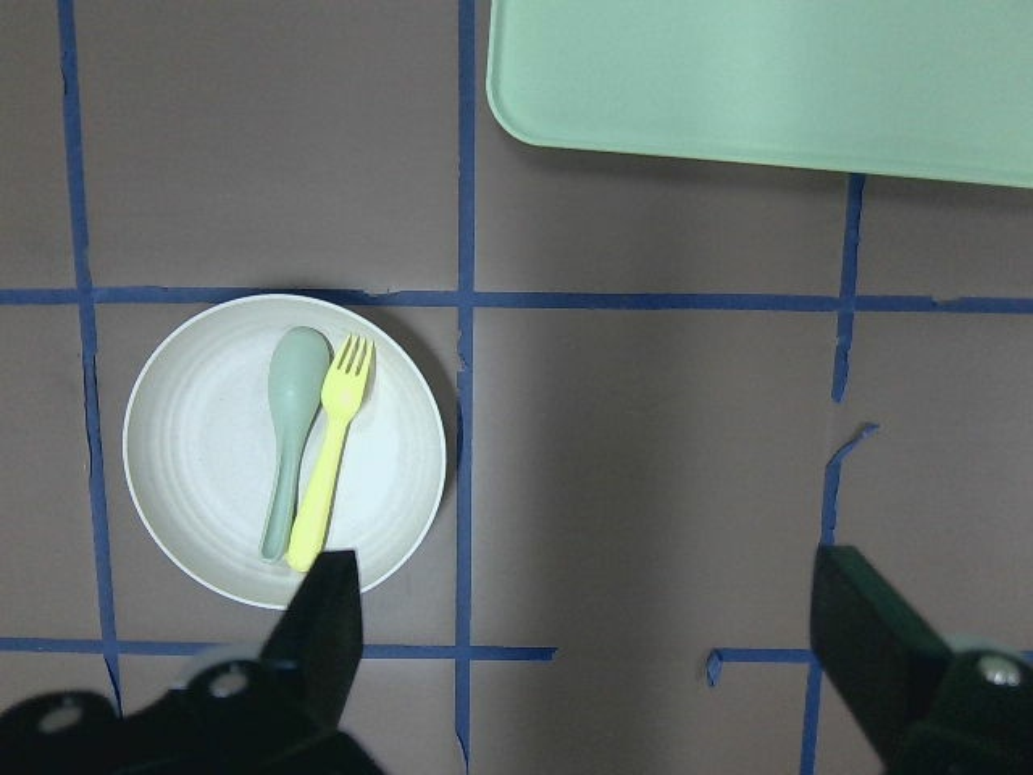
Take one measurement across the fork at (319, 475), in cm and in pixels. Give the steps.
Real size ≈ 15.6 cm
Edges: (295, 568), (357, 336)
Size in pixels = √((357 - 295)² + (568 - 336)²) = 240 px
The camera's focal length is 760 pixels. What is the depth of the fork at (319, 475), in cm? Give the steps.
Distance = focal length · real size / size in pixels = 760 · 15.6 / 240 = 49.4 cm
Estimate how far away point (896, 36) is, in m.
0.451
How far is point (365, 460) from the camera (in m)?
0.487
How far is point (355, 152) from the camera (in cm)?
45.8
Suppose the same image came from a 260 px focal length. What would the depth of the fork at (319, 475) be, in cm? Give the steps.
Distance = focal length · real size / size in pixels = 260 · 15.6 / 240 = 16.9 cm
